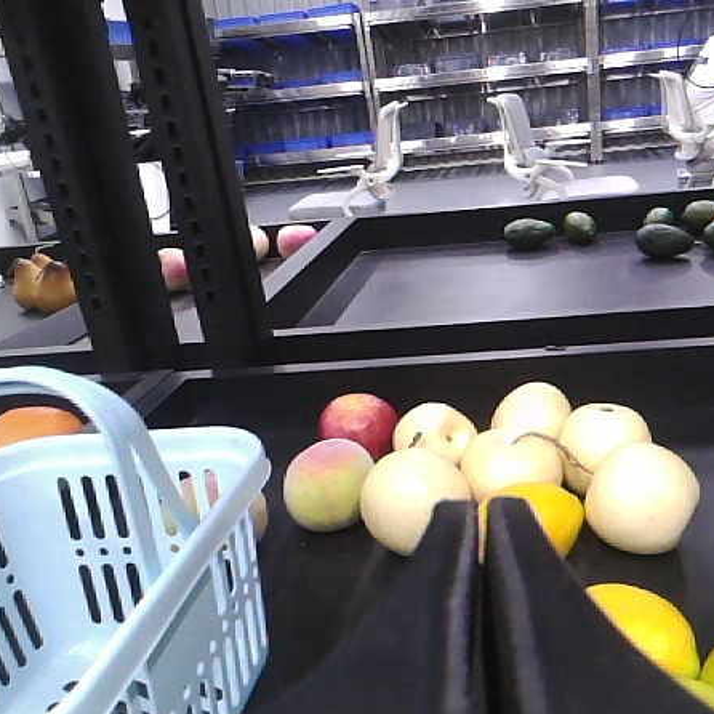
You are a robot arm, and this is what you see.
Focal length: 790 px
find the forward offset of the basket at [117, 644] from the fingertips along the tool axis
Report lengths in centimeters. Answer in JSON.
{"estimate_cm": 15.6}
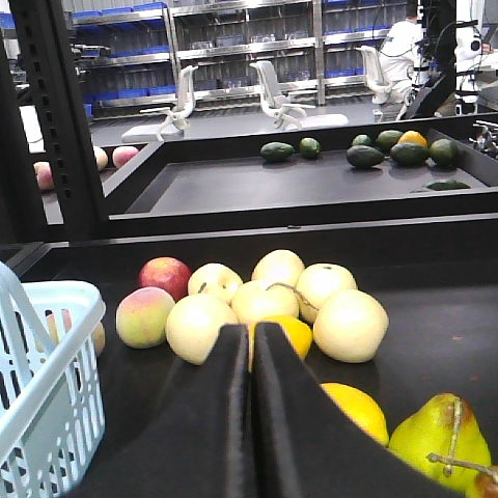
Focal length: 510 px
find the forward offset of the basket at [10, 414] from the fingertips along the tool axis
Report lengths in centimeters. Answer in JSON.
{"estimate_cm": 16.0}
